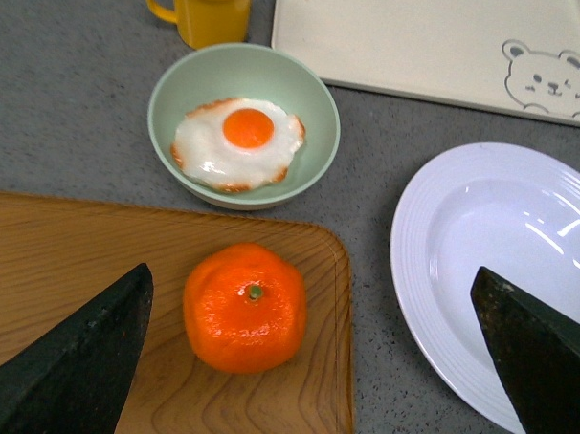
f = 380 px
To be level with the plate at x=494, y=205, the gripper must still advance 0.202 m.
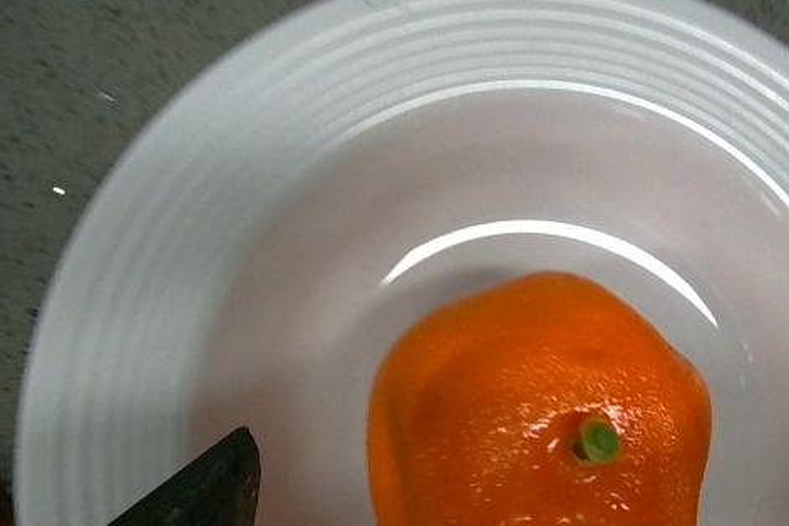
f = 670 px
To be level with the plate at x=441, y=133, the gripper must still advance 0.089 m.
